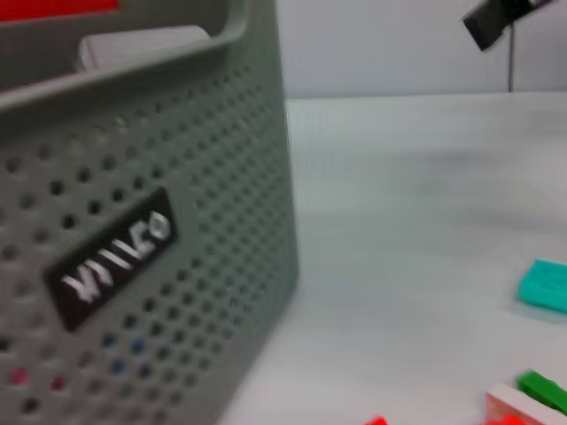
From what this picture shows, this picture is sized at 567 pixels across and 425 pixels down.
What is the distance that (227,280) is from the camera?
234 mm

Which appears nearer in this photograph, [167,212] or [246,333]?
[167,212]

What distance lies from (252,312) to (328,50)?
2.138 ft

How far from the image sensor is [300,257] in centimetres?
37.8

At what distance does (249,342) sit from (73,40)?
24.8 cm

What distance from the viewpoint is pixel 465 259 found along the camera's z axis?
1.142ft

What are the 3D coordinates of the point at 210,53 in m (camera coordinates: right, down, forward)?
(-0.027, -0.064, 0.214)

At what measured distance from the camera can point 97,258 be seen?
0.164 m

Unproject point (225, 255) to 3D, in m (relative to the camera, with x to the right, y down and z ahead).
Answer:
(-0.022, 0.017, 0.232)

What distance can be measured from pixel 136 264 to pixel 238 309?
0.250ft

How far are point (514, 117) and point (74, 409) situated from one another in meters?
0.593

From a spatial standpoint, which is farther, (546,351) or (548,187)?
(548,187)

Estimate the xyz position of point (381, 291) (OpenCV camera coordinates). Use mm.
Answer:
(62, 46, 325)

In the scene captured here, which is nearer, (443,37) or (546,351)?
(546,351)

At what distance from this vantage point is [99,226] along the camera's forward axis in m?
0.164

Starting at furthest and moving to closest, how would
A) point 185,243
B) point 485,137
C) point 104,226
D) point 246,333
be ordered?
point 485,137, point 246,333, point 185,243, point 104,226

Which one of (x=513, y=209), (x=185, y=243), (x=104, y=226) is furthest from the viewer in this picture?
(x=513, y=209)

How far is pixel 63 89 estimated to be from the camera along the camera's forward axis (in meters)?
0.140

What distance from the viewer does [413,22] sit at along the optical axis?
0.766 meters

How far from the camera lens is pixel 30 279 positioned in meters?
0.144

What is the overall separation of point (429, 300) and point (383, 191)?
6.73 inches

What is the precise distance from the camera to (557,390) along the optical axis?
216 millimetres

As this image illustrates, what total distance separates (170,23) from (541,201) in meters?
0.297
